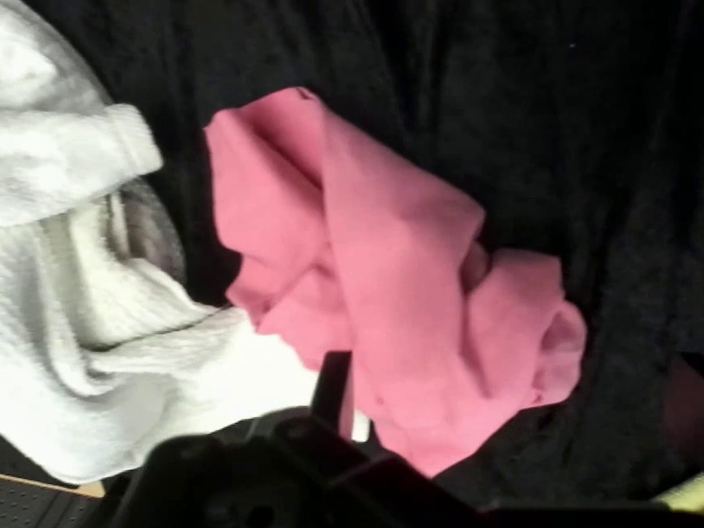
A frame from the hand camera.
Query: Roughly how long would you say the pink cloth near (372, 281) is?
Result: 195 millimetres
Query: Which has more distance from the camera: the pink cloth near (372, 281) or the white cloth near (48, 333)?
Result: the white cloth
